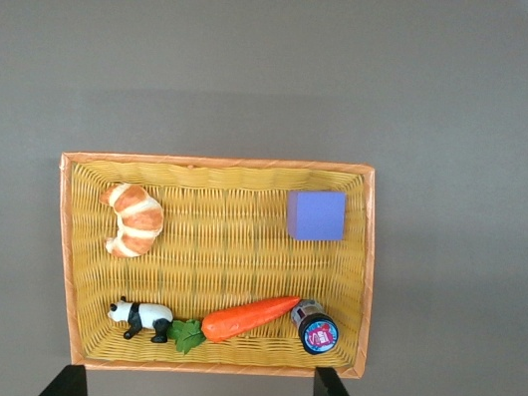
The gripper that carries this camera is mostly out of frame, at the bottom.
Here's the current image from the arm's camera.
[INFO] the tray at (224, 251) L/R of the jaws: Right
[INFO] the tray at (224, 251) forward offset from the gripper tips along the gripper's pointing direction: 39.2 centimeters
